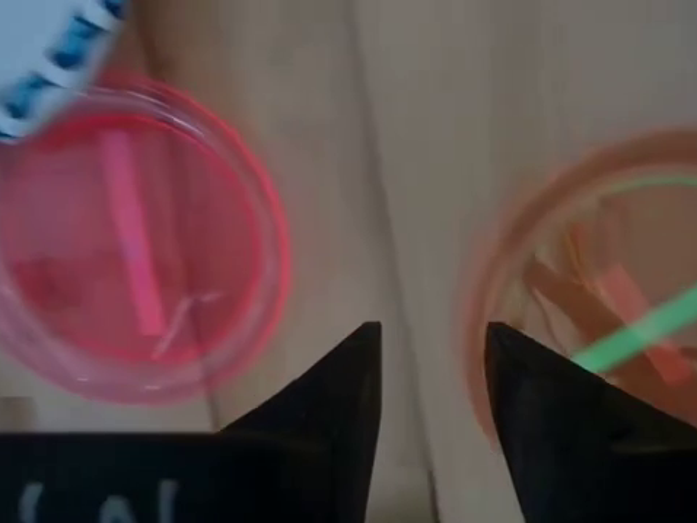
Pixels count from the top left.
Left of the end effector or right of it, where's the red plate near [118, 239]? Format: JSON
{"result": "left"}
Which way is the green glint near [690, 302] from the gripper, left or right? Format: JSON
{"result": "right"}
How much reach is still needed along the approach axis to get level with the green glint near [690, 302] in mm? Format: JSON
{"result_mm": 81}
